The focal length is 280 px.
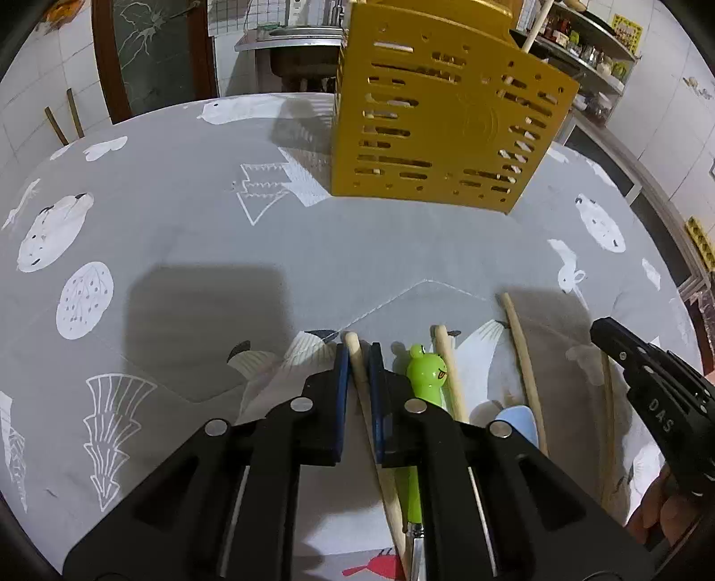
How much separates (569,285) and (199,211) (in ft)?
0.894

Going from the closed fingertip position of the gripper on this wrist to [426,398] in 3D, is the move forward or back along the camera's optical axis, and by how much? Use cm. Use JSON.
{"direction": "back", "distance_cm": 2.4}

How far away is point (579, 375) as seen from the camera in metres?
0.131

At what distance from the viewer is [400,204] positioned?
182 mm

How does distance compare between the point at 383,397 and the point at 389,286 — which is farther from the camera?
the point at 389,286

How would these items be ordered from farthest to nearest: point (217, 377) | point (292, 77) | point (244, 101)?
point (292, 77), point (244, 101), point (217, 377)

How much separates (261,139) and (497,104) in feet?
0.604

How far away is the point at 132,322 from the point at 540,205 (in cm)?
33.0

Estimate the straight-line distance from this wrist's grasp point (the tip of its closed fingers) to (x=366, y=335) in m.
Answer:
0.011

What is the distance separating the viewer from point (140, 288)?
123 mm

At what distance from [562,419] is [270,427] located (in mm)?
158

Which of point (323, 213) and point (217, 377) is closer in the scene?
point (217, 377)

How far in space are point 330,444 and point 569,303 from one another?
0.191 metres

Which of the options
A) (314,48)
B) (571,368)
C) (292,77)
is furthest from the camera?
(292,77)

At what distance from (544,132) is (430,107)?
0.087 m

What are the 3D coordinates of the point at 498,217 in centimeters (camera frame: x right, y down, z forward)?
(11.1, -5.3, 19.4)

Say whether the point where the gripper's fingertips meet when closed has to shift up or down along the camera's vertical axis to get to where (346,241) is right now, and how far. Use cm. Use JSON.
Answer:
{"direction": "up", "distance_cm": 6.0}

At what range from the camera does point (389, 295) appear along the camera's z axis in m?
0.144

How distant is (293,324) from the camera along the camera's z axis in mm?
129

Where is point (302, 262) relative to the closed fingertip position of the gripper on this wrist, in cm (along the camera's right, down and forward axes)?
(-3.0, -4.7, 1.6)

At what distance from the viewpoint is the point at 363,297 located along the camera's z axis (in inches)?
5.56

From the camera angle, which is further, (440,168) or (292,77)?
(292,77)

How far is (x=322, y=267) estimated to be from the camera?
14.7 centimetres

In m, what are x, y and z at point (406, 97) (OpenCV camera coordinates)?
(0.026, -0.100, 0.122)

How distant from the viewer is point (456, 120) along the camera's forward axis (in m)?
0.134

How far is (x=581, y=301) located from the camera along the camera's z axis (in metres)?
0.163

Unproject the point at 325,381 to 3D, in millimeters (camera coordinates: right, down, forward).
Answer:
(-11, 33, 92)
